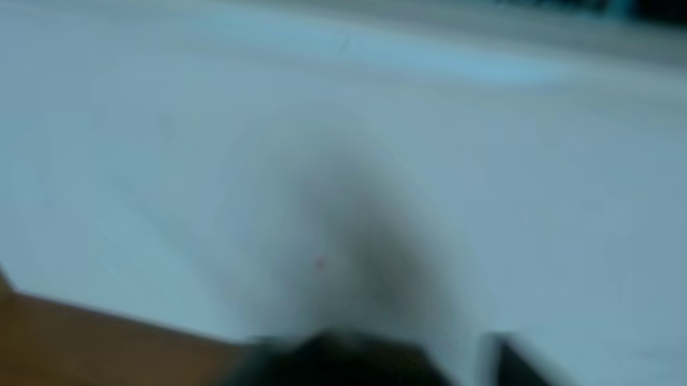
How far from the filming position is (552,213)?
304 millimetres

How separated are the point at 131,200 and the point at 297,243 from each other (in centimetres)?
14.5

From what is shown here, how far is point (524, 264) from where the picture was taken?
1.114 ft

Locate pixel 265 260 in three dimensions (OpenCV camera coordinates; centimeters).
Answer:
(-6.6, 5.7, 41.1)

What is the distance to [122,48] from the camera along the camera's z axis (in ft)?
1.01

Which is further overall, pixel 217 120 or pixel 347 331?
pixel 347 331

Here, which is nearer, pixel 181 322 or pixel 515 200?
pixel 515 200

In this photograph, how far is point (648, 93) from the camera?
24.8 cm

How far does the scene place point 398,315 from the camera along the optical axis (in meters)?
0.42

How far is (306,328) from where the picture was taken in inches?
18.35

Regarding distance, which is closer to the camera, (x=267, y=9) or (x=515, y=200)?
(x=267, y=9)

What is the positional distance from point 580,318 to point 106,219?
0.41 metres

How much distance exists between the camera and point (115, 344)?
1.703 ft

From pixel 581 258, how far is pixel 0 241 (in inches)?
21.37

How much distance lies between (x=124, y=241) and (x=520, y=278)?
0.35 metres

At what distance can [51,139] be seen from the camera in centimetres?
38.0

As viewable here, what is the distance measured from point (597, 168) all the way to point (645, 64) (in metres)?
0.06

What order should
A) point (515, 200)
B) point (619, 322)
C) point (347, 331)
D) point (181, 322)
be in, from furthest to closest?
point (181, 322) → point (347, 331) → point (619, 322) → point (515, 200)

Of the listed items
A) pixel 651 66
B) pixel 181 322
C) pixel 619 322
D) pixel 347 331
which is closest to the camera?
pixel 651 66

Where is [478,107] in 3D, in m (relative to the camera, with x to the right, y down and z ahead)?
(0.078, -0.050, 0.270)

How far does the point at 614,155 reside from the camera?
0.27m

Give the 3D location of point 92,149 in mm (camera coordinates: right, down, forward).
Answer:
(-193, -34, 375)

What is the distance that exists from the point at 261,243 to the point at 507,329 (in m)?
0.22
